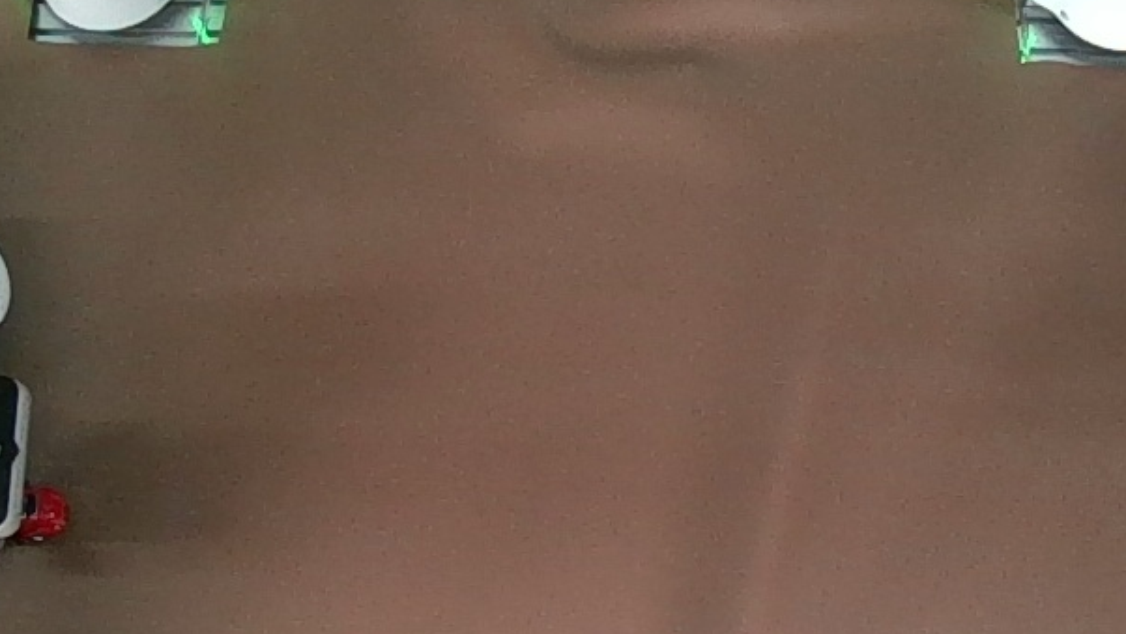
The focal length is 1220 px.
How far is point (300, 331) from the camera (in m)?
1.147
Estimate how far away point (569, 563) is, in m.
1.076
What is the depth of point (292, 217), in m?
1.188
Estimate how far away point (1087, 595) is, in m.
1.066
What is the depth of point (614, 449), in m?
1.111
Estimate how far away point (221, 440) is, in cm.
111.4
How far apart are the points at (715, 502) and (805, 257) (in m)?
0.263
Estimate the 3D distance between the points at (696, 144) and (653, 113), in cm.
5.4
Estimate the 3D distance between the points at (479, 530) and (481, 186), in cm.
35.1
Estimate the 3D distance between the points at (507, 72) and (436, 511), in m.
0.459
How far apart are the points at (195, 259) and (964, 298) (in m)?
0.736
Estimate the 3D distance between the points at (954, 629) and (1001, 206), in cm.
42.4
